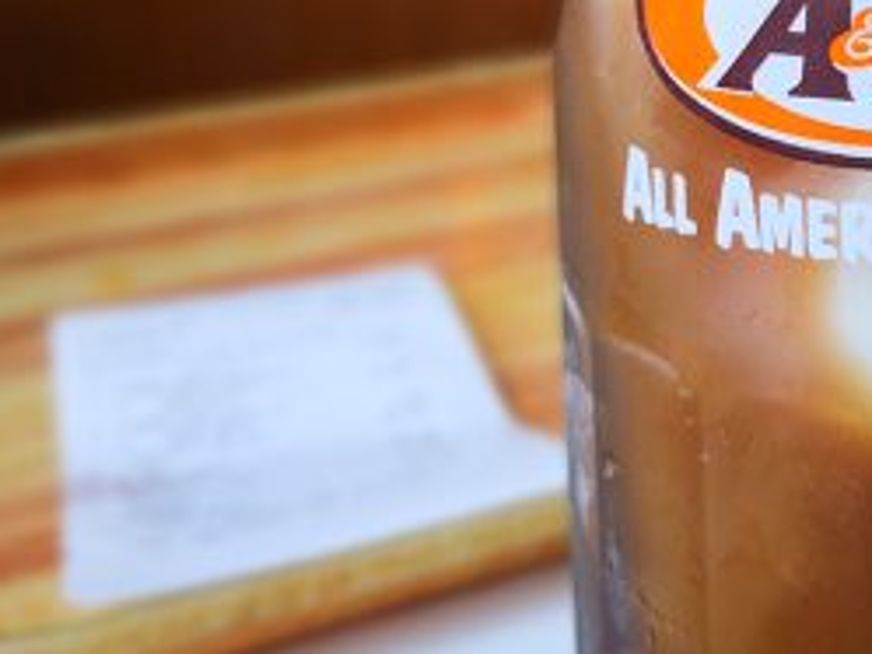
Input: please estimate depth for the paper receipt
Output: Close to 43.9 cm.
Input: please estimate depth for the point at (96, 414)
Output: Close to 44.5 cm.
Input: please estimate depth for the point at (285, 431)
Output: Close to 43.9 cm.
